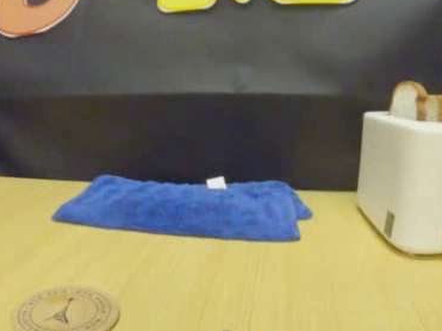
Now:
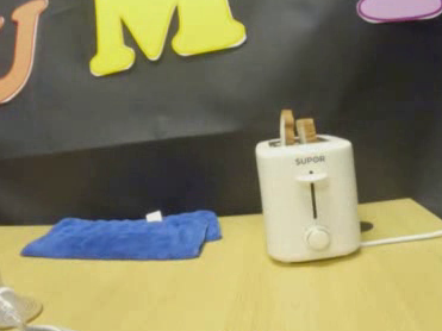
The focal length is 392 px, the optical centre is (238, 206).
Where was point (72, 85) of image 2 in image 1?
[130, 19]
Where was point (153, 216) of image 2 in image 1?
[215, 181]
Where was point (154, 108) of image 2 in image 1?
[235, 58]
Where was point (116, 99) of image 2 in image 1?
[186, 41]
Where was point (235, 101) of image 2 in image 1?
[337, 63]
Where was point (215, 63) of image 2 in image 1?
[317, 18]
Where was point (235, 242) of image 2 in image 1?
[326, 223]
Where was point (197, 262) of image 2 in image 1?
[298, 246]
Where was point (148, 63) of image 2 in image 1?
[234, 6]
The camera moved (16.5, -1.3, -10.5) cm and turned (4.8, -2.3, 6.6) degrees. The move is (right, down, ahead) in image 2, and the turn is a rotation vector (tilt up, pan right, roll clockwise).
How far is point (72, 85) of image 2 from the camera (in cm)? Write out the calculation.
In image 1: (130, 19)
Lens distortion: too large to triangulate
Depth by eye ≈ 83.4 cm
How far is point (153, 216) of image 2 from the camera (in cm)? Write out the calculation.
In image 1: (215, 181)
Lens distortion: small
Corrected for the turn = (215, 181) rotated by (-4.8, 2.3, -6.6) degrees = (230, 216)
Shift in x = 230 − 153 = 77 px
Pixels from centre = 230 − 238 = -8 px
Depth = (focal length × move right − pixels from centre × move ahead) ÷ shift = (392 × 16.5 − (-8) × (-10.5)) ÷ 77 = (6468 − 84) ÷ 77 = 6384 ÷ 77 = 82.9 cm
